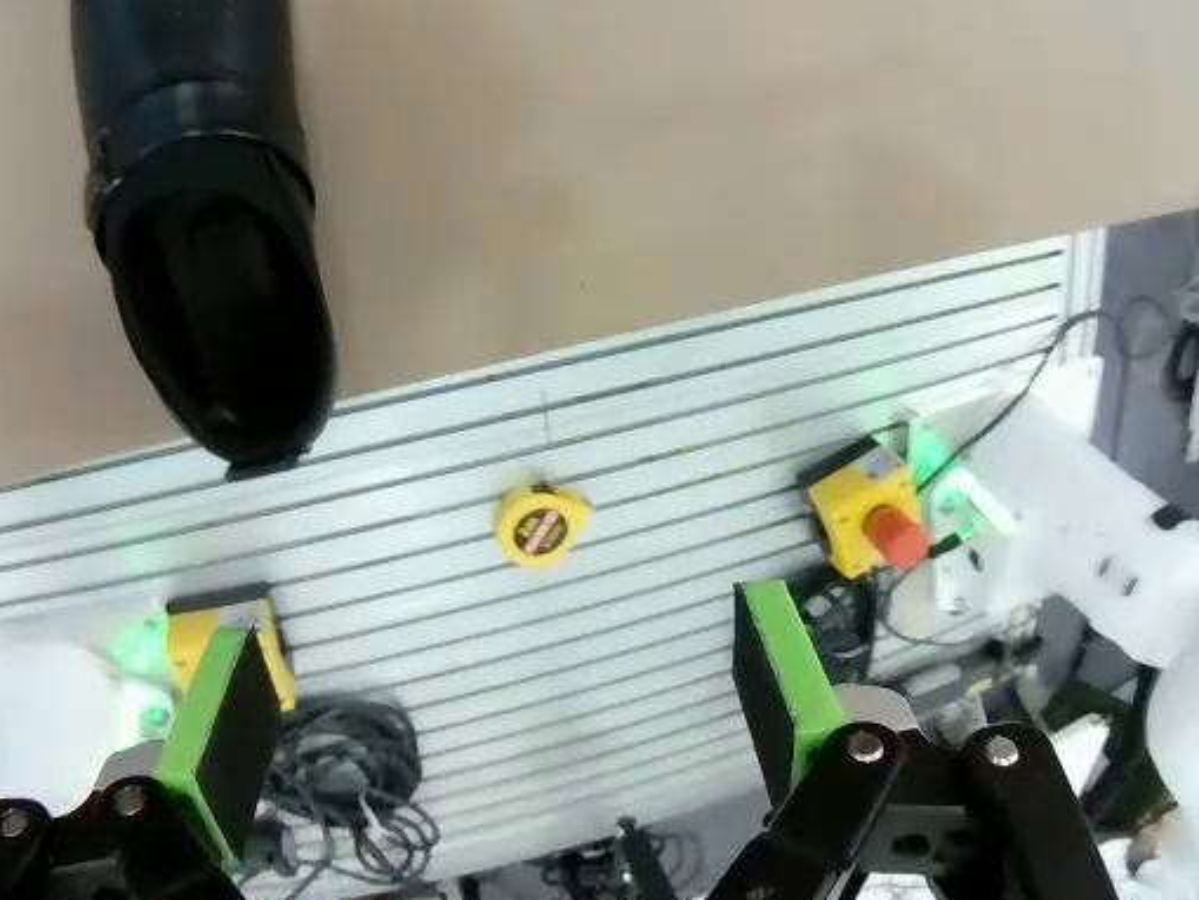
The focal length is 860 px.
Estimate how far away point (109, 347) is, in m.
0.355
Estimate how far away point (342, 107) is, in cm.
33.5
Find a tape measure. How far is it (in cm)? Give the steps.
Location: (540, 524)
Edges: (496, 518), (582, 532)
Span in the image = √((582 - 496)² + (532 - 518)²) = 87 px
Physical span ≈ 6.3 cm
Distance from the camera = focal length × physical span / span in the image = 860 × 6.3 / 87 = 62.3 cm
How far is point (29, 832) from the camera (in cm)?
9.5
